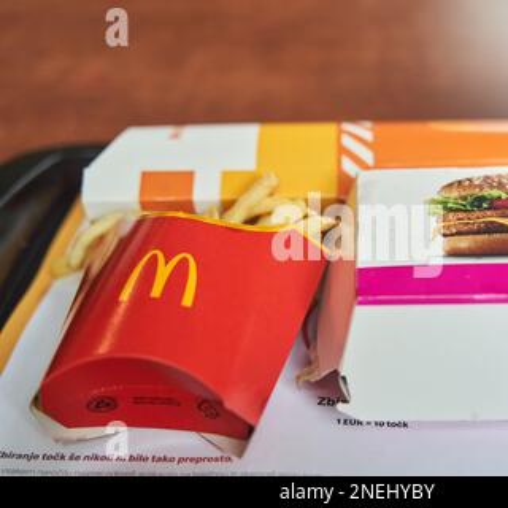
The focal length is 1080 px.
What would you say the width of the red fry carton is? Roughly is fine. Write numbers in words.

twelve centimetres

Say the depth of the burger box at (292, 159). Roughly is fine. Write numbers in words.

fifty centimetres

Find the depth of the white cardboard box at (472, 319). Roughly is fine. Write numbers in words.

thirty-nine centimetres

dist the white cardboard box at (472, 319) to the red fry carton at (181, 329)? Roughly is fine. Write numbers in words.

ten centimetres

